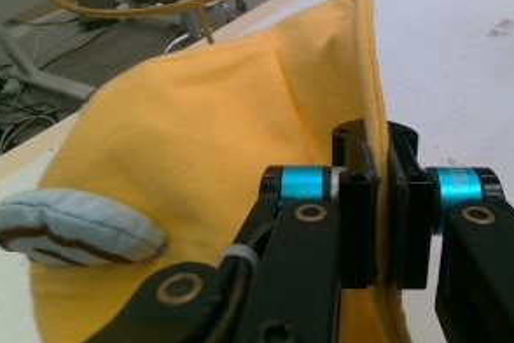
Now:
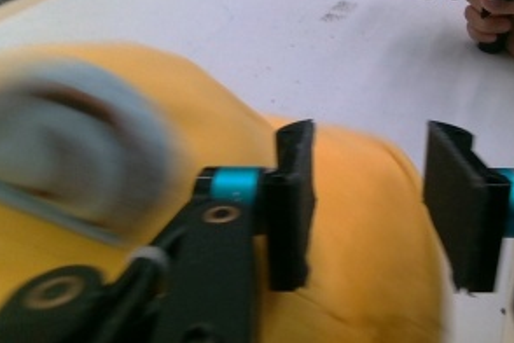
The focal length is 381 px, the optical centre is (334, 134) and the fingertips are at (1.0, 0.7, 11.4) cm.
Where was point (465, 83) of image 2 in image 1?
out of view
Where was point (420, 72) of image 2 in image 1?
out of view
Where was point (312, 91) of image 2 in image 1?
[485, 96]
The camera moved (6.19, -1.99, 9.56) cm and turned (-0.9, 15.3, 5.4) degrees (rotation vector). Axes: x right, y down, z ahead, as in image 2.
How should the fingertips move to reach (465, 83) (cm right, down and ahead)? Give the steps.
Match in image 1: out of view, so can't triangulate
Estimated depth ≈ 34.3 cm
Right of the camera ≈ 11.9 cm
Down from the camera ≈ -4.7 cm
From the fingertips = (right, down, depth) - fingertips = (11.9, -4.7, 34.3) - (1.0, 0.7, 11.4) = (10.9, -5.4, 22.9) cm
Would closing now pinch that exact spot? no
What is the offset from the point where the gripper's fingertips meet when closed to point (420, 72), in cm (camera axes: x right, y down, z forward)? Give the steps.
Match in image 1: out of view, so can't triangulate
Estimated depth ≈ 35.1 cm
Right of the camera = (x - centre x) × depth / focal length = (420 - 334) × 35.1 / 381 = 7.9 cm
Down from the camera = (y - centre y) × depth / focal length = (72 - 134) × 35.1 / 381 = -5.7 cm
From the fingertips = (right, down, depth) - fingertips = (7.9, -5.7, 35.1) - (1.0, 0.7, 11.4) = (6.9, -6.4, 23.7) cm
Would closing now pinch that exact spot? no
